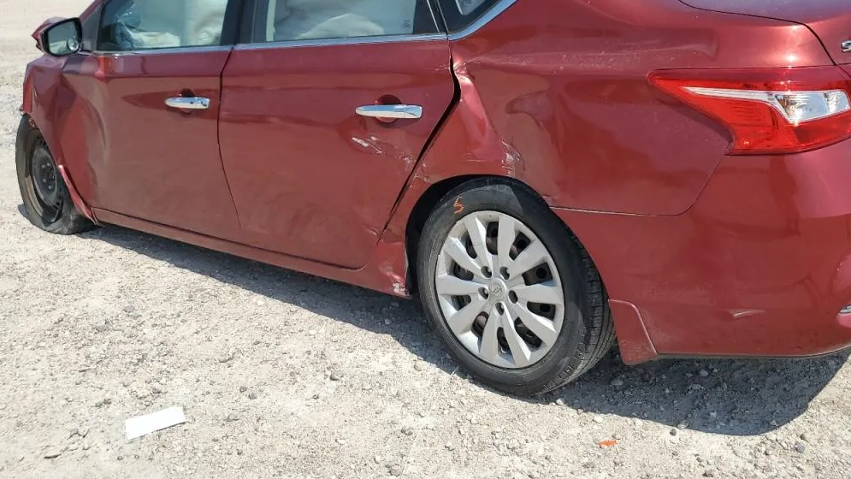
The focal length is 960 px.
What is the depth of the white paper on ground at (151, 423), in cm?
320.1
